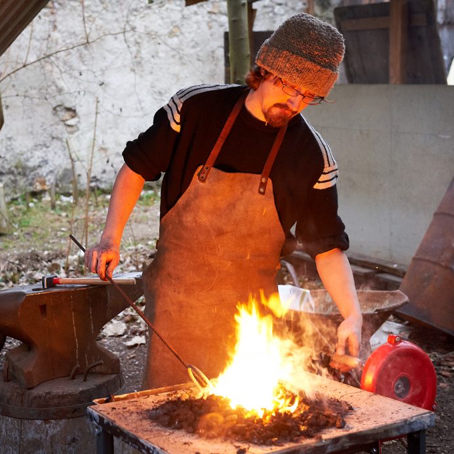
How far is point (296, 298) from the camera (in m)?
4.76
